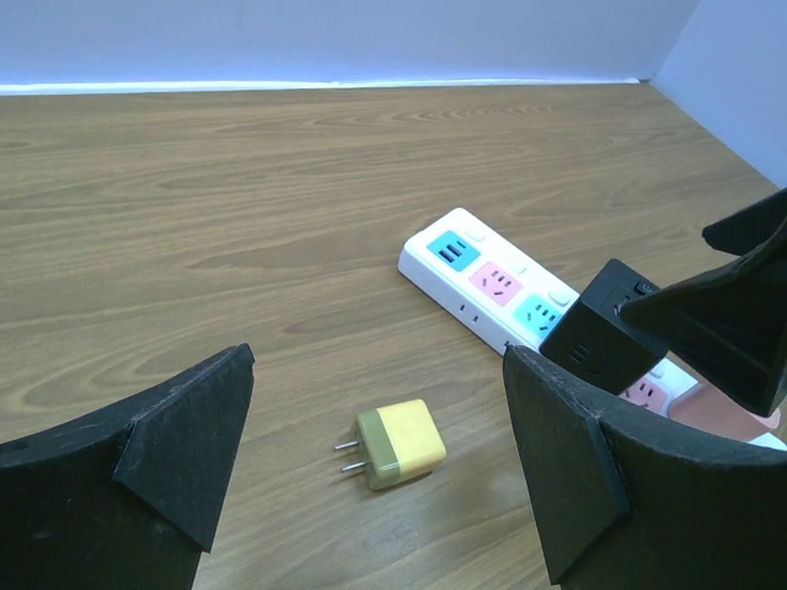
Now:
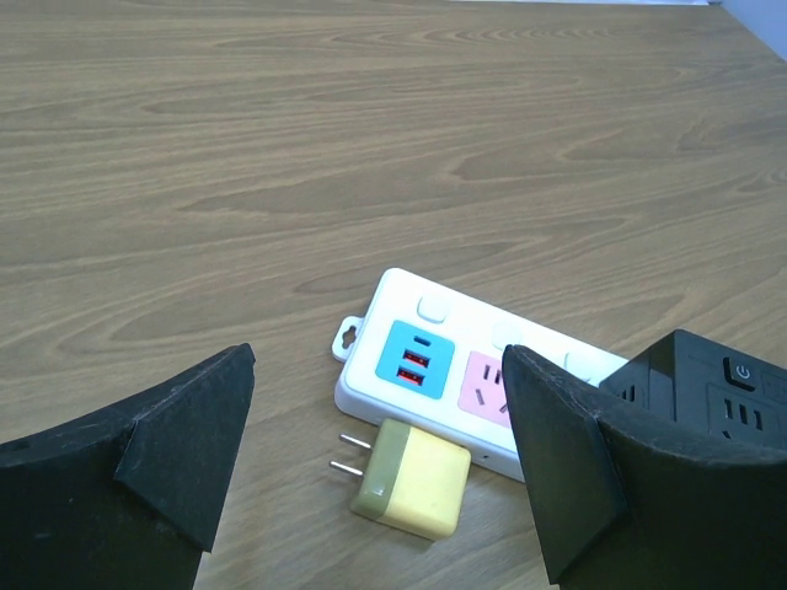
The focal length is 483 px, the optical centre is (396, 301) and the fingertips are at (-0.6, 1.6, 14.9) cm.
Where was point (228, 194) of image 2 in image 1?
[228, 254]
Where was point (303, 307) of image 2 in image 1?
[292, 345]
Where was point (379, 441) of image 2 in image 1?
[363, 430]
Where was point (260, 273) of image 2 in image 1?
[256, 317]
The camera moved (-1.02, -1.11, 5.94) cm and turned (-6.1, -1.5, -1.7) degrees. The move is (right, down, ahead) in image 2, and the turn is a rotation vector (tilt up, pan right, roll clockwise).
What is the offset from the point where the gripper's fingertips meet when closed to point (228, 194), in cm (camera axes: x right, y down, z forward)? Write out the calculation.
Same point in image 1: (228, 254)
Lens distortion: small
Corrected for the turn = (228, 254) rotated by (6.1, 1.5, 1.7) degrees = (242, 197)
Shift in x = 242 - 228 = 14 px
Pixels from centre = 242 - 396 = -154 px
Depth = (focal length * move right - pixels from centre * move ahead) / shift = (483 * (-1.02) - (-154) * 5.94) / 14 = (-492.66 - (-914.76)) / 14 = 422.1 / 14 = 30.2 cm
Right of the camera = (x - centre x) * depth / focal length = (228 - 396) * 30.2 / 483 = -10.5 cm
Down from the camera = (y - centre y) * depth / focal length = (194 - 301) * 30.2 / 483 = -6.7 cm
From the fingertips = (right, down, depth) - fingertips = (-10.5, -6.7, 30.2) - (-0.6, 1.6, 14.9) = (-9.9, -8.3, 15.3) cm
Would the fingertips close on that exact spot? no
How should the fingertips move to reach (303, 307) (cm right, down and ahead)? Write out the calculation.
Same point in image 1: (292, 345)
Lens distortion: small
Corrected for the turn = (292, 345) rotated by (6.1, 1.5, 1.7) degrees = (305, 290)
Shift in y = 290 - 307 = -17 px
Pixels from centre = 290 - 301 = -11 px
Depth = (focal length * move down - pixels from centre * move ahead) / shift = (483 * (-1.11) - (-11) * 5.94) / (-17) = (-536.13 - (-65.34)) / (-17) = -470.79 / (-17) = 27.7 cm
Right of the camera = (x - centre x) * depth / focal length = (303 - 396) * 27.7 / 483 = -5.3 cm
Down from the camera = (y - centre y) * depth / focal length = (307 - 301) * 27.7 / 483 = 0.3 cm
From the fingertips = (right, down, depth) - fingertips = (-5.3, 0.3, 27.7) - (-0.6, 1.6, 14.9) = (-4.7, -1.3, 12.8) cm
Would the fingertips close on that exact spot? no
